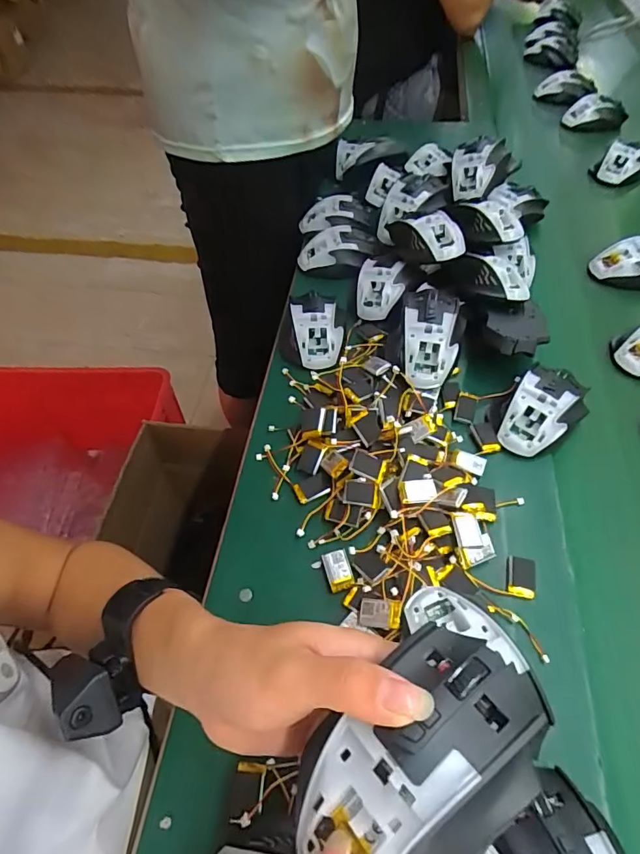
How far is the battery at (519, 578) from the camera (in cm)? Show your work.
Endpoints: (521, 557), (521, 598)
True size ≈ 3.4 cm
Apparent size = 598 - 557 = 41 px
Focal length ≈ 460 px
Depth = focal length × true size / apparent size = 460 × 3.4 / 41 = 38.1 cm
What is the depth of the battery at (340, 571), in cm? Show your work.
Endpoints: (331, 551), (344, 590)
True size ≈ 3.4 cm
Apparent size = √((344 - 331)² + (590 - 551)²) = 41 px
Depth = focal length × true size / apparent size = 460 × 3.4 / 41 = 38.1 cm
